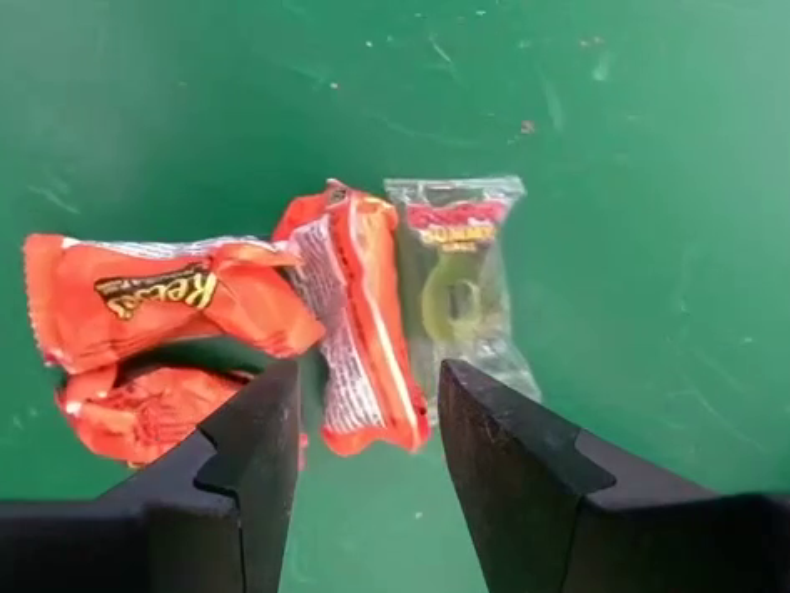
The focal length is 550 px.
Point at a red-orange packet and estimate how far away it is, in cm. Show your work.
Location: (124, 298)
Edges: (29, 304), (303, 304)
Size in pixels = 303 - 29 = 274 px
Physical size ≈ 7.1 cm
Distance = focal length × physical size / size in pixels = 550 × 7.1 / 274 = 14.3 cm
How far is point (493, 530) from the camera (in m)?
0.08
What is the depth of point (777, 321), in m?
0.17
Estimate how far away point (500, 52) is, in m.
0.15
